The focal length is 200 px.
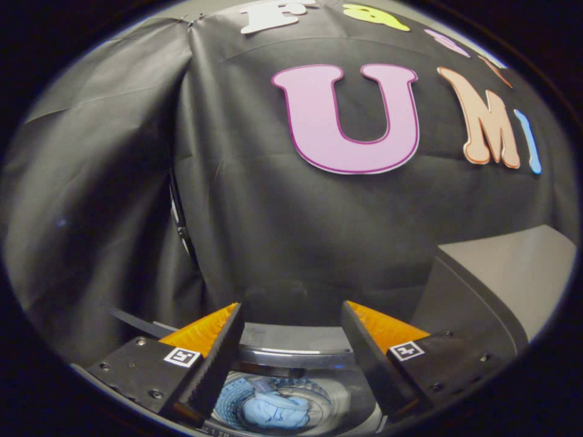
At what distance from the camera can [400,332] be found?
8.4cm

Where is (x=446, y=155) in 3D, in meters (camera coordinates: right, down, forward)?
(0.328, -0.158, 0.306)

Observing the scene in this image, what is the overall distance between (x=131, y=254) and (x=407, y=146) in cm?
59.2

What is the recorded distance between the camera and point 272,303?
0.495 m

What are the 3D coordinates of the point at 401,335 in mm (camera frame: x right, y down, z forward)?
(62, 75, 80)

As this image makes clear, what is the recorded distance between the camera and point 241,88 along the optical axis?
0.345m

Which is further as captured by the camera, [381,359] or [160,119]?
[160,119]

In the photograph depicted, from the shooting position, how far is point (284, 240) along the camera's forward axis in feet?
1.451

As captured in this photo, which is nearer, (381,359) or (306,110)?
(381,359)

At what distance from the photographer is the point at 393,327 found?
9.1cm

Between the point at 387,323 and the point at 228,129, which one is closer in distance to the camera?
the point at 387,323

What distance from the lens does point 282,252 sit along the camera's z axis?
0.451 metres

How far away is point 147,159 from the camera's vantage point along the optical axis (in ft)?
1.014

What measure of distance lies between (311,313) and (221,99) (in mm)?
661

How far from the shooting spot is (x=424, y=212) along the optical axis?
365 mm

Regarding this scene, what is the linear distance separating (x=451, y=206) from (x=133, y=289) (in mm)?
704

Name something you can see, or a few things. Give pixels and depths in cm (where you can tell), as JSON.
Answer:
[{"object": "light blue garment", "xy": [274, 409]}, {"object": "black cloth wall", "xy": [289, 231], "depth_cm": 43.5}]

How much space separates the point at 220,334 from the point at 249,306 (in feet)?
1.542
